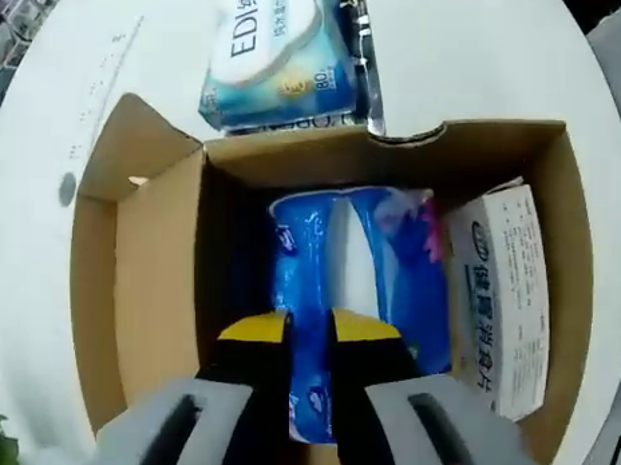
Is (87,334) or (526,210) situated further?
(87,334)

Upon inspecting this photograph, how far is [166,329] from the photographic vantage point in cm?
10.7

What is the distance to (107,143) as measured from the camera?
0.345ft

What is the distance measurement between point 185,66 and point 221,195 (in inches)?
7.58

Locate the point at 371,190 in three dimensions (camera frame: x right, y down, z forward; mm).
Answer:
(25, -17, 115)

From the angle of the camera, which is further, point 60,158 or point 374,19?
point 60,158

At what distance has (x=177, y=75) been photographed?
21.5cm

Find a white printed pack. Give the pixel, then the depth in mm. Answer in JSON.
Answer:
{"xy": [510, 293], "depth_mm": 98}

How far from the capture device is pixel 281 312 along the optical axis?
11.2cm

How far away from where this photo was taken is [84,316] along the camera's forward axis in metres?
0.16

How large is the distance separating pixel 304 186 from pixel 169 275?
0.07 meters

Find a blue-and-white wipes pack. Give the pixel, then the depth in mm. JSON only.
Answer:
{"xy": [276, 40], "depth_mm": 127}

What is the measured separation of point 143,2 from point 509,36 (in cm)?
46.5

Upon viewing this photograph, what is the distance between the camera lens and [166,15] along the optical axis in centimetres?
23.3

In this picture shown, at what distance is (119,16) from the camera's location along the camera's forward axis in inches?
10.11

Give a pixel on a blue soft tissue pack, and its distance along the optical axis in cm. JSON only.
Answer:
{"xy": [324, 253], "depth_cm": 11.7}

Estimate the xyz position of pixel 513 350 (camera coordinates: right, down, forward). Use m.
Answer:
(0.089, 0.057, 0.094)

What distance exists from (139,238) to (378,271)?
12.6cm

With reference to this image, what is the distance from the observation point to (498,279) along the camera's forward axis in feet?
0.33

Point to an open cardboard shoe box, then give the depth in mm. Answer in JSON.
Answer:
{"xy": [163, 267], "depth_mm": 111}

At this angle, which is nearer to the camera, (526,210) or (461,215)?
(526,210)
